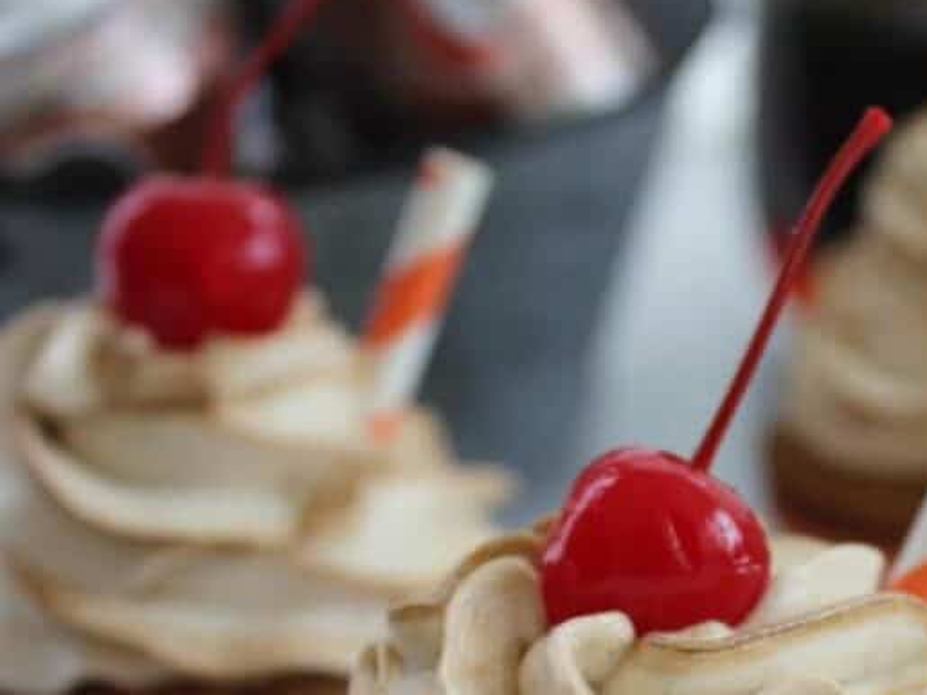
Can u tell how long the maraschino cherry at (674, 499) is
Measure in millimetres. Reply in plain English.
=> From one end to the other, the maraschino cherry at (674, 499) is roughly 46 millimeters.
